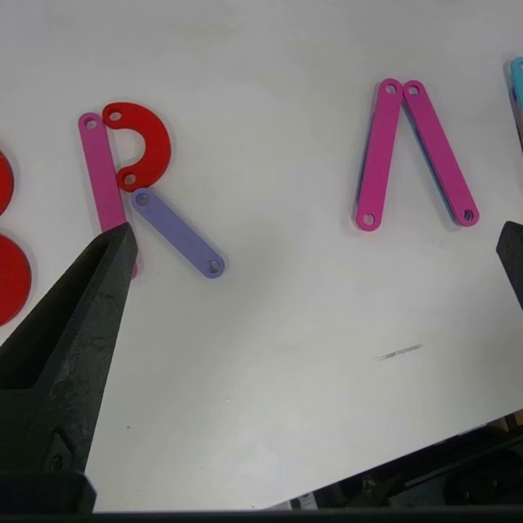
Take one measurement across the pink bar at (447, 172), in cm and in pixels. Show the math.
Real size ≈ 13.3 cm
Edge pixels: (408, 81), (470, 225)
Apparent size = √((470 − 408)² + (225 − 81)²) = 157 px
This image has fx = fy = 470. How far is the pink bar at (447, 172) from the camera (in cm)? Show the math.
Depth = focal length × real size ÷ apparent size = 470 × 13.3 ÷ 157 = 39.8 cm
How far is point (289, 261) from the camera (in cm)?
36.2
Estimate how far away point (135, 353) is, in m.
0.333
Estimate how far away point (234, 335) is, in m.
0.346
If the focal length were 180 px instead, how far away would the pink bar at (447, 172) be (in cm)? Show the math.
Depth = focal length × real size ÷ apparent size = 180 × 13.3 ÷ 157 = 15.2 cm
